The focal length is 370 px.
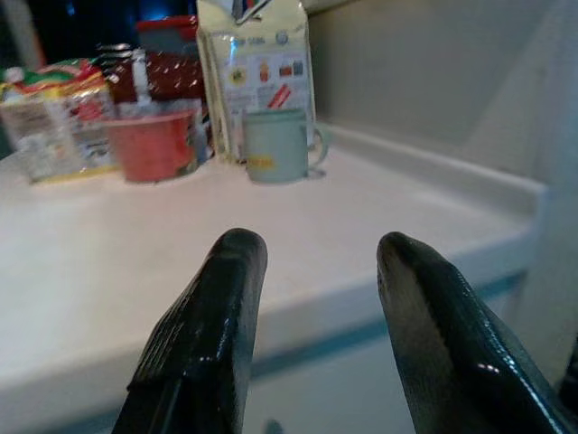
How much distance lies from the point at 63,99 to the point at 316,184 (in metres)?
0.386

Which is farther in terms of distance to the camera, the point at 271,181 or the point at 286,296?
the point at 271,181

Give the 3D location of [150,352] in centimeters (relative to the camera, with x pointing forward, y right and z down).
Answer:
(6.2, -2.4, 2.3)

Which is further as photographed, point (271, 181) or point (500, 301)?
point (271, 181)

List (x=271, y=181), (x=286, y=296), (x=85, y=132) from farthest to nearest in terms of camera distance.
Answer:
(x=85, y=132) > (x=271, y=181) > (x=286, y=296)

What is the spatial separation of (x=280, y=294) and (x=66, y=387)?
127 millimetres

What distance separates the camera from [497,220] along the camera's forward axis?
30.2 cm

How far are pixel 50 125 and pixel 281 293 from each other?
477mm

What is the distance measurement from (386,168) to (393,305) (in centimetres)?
37.8

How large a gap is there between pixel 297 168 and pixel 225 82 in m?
0.166

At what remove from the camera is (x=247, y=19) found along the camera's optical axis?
529 millimetres

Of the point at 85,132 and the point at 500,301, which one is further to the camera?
the point at 85,132

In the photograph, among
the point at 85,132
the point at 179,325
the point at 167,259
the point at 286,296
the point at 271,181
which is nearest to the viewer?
the point at 179,325

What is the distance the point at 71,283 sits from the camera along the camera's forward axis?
0.853 ft

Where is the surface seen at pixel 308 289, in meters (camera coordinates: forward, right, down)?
(0.235, 0.009, 0.047)

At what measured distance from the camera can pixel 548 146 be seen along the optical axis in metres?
0.275

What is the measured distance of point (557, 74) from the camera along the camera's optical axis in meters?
0.257

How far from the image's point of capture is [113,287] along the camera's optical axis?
0.251m

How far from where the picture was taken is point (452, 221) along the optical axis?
0.306 meters

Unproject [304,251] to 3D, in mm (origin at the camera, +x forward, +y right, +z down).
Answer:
(278, 8, 26)

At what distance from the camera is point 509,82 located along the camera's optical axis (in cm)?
28.8

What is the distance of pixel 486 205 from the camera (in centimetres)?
31.9

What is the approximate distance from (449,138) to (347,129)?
8.25 inches
